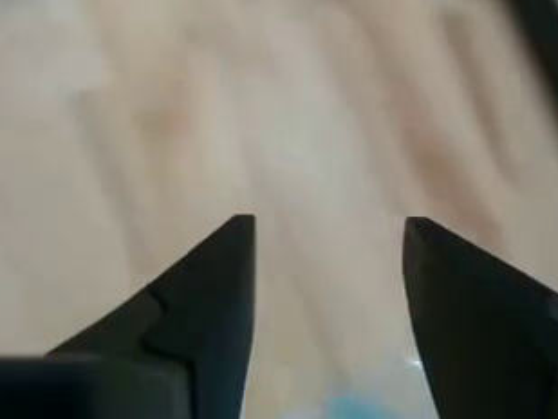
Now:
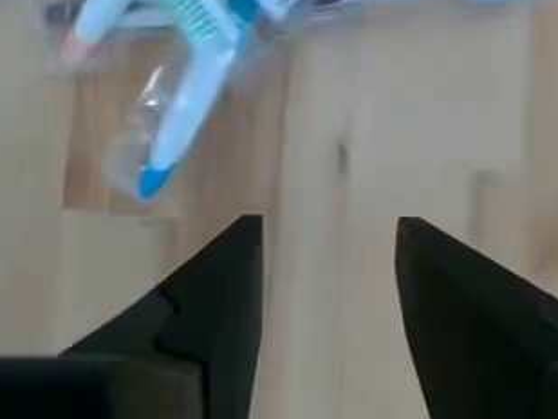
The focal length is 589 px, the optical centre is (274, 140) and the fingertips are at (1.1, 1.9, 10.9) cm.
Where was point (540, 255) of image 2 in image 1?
[154, 132]
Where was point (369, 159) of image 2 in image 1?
out of view
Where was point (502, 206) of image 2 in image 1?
[106, 110]
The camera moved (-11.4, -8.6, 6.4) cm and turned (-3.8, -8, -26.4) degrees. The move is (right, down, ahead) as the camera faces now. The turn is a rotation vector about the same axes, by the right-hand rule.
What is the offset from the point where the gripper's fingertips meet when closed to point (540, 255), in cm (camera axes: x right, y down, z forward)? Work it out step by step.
In image 1: (154, 132)
Lens distortion: small
With the camera's turn undone = (154, 132) rotated by (3.8, 8, 26.4) degrees = (259, 61)
Shift in x = 259 - 540 = -281 px
Pixels from centre = 259 - 274 = -15 px
Depth = (focal length * move right - pixels from centre * move ahead) / shift = (589 * (-11.4) - (-15) * 6.4) / (-281) = (-6714.6 - (-96)) / (-281) = -6618.6 / (-281) = 23.6 cm
Right of the camera = (x - centre x) * depth / focal length = (540 - 274) * 23.6 / 589 = 10.7 cm
Down from the camera = (y - centre y) * depth / focal length = (255 - 140) * 23.6 / 589 = 4.6 cm
Offset = (right, down, depth) - fingertips = (10.7, 4.6, 23.6) - (1.1, 1.9, 10.9) = (9.6, 2.7, 12.7) cm
Between the fingers? no
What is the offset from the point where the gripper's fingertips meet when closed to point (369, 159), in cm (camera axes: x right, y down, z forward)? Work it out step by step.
In image 1: out of view, so can't triangulate
Depth by eye ≈ 22.7 cm
Right of the camera = (x - centre x) * depth / focal length = (369 - 274) * 22.7 / 589 = 3.7 cm
Down from the camera = (y - centre y) * depth / focal length = (159 - 140) * 22.7 / 589 = 0.7 cm
Offset = (right, down, depth) - fingertips = (3.7, 0.7, 22.7) - (1.1, 1.9, 10.9) = (2.6, -1.2, 11.8) cm
Between the fingers? no
